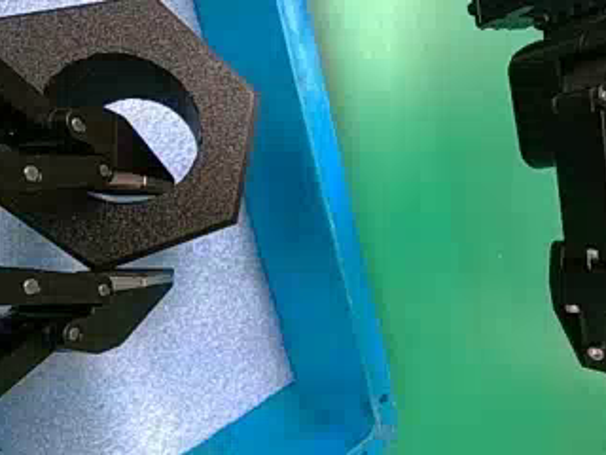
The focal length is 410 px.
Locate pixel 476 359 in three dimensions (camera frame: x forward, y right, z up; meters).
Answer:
(0.468, 0.207, -0.157)

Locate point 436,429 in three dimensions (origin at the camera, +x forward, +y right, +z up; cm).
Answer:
(43.5, 14.7, -22.3)

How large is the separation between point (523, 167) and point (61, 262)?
51.7 centimetres

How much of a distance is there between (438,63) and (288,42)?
265 mm

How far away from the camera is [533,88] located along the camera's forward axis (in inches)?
5.51

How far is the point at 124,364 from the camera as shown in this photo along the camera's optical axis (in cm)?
25.8

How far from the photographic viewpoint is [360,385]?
9.86 inches

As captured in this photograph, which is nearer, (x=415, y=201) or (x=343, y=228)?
(x=343, y=228)

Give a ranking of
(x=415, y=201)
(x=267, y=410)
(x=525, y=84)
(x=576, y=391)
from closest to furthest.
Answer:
1. (x=525, y=84)
2. (x=267, y=410)
3. (x=415, y=201)
4. (x=576, y=391)

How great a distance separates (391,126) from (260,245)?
0.18 m

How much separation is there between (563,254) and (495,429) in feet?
1.53

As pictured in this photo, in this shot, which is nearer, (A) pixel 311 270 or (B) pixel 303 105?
(B) pixel 303 105

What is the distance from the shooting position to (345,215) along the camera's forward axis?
23.6 centimetres

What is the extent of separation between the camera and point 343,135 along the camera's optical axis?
1.182 feet

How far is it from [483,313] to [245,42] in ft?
1.31

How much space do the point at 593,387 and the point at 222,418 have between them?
0.67 m

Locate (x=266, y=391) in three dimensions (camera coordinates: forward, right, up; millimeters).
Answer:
(310, -27, -123)

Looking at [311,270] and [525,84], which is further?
[311,270]

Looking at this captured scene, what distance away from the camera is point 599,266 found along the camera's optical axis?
0.405 feet

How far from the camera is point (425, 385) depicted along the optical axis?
1.388 feet

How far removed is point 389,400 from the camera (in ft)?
0.84

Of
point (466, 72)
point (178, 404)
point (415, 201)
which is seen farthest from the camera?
point (466, 72)

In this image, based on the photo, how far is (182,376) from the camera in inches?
10.89
